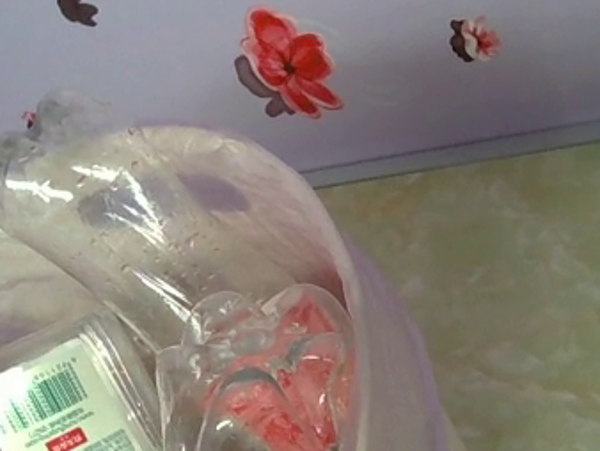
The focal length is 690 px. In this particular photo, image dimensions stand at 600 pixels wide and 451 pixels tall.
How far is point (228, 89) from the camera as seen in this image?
0.627 meters

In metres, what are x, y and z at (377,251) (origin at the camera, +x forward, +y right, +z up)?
(0.584, 0.066, -0.022)

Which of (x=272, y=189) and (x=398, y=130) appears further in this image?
(x=398, y=130)

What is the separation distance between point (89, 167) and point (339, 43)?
1.061 feet

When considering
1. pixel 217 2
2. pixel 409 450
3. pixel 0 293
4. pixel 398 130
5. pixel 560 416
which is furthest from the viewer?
pixel 398 130

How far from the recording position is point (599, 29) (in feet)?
1.658

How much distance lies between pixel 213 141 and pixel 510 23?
13.28 inches

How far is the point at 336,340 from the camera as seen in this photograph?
0.246 meters

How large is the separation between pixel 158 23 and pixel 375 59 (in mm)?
178

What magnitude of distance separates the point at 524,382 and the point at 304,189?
0.986 ft

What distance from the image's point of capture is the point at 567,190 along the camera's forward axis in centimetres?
53.2

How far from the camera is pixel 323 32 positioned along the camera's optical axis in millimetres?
558

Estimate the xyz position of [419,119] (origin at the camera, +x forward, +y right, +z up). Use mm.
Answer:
(614, 108, 94)

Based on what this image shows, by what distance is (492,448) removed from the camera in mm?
446

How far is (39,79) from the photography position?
0.659 meters

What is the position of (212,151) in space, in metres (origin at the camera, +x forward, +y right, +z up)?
(0.268, -0.033, 0.028)

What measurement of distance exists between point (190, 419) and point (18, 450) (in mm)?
57

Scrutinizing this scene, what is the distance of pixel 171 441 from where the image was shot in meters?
0.254

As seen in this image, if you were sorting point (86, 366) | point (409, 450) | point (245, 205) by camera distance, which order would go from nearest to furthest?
point (409, 450)
point (86, 366)
point (245, 205)

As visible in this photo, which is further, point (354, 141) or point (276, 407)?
point (354, 141)

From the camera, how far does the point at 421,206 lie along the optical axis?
0.589 meters

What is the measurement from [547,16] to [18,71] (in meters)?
0.462

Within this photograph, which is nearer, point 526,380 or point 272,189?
point 272,189
